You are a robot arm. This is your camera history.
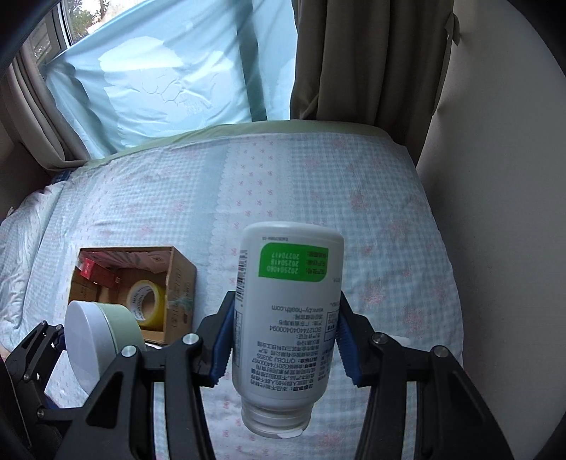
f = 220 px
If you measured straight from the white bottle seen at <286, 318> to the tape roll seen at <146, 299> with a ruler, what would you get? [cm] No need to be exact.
approx. 44 centimeters
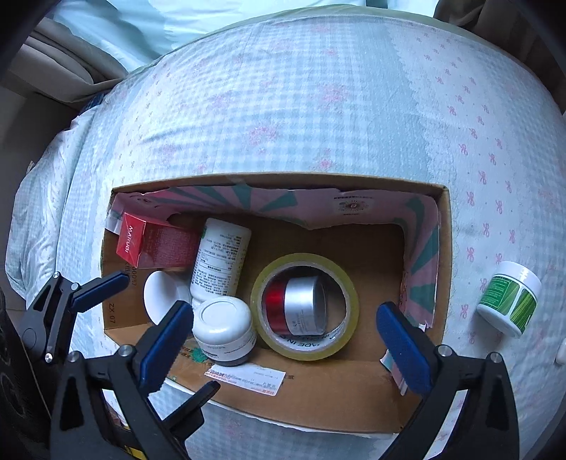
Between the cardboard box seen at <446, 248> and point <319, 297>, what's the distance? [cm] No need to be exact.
approx. 11 centimeters
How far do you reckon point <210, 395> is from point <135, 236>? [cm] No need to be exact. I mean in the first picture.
approx. 41 centimeters
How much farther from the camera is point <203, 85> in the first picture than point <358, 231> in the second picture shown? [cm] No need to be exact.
51 centimeters
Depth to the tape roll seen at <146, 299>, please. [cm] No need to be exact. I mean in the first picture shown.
approx. 39 centimeters
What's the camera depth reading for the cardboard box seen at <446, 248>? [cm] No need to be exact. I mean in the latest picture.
approx. 10 centimeters
